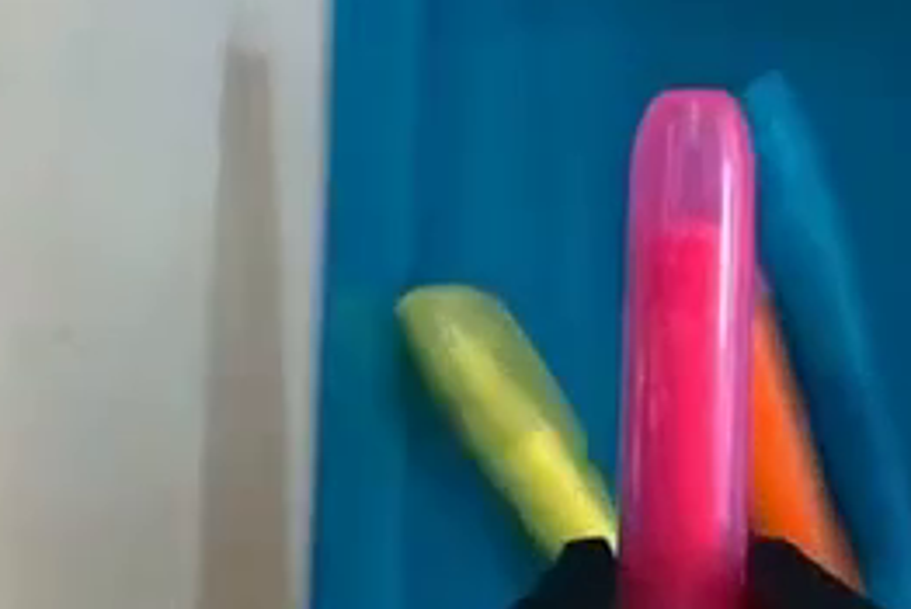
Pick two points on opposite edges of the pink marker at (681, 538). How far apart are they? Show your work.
Real size ~ 1.0 cm
Endpoints: (619, 537), (744, 540)
Apparent size = sqrt((744 - 619)**2 + (540 - 537)**2) = 125 px
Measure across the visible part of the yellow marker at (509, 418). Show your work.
Real size ~ 1.6 cm
Endpoints: (470, 444), (558, 387)
Apparent size = sqrt((558 - 470)**2 + (444 - 387)**2) = 105 px
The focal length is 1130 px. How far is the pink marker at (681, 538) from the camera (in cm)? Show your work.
Distance = focal length * real size / apparent size = 1130 * 1.0 / 125 = 9.0 cm
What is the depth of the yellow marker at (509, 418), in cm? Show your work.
Distance = focal length * real size / apparent size = 1130 * 1.6 / 105 = 17.2 cm
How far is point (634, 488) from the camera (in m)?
0.09
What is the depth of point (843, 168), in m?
0.18
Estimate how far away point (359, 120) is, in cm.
17.4
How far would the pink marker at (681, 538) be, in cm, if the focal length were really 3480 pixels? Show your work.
Distance = focal length * real size / apparent size = 3480 * 1.0 / 125 = 27.8 cm
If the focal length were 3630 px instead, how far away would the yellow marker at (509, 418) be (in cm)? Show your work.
Distance = focal length * real size / apparent size = 3630 * 1.6 / 105 = 55.3 cm
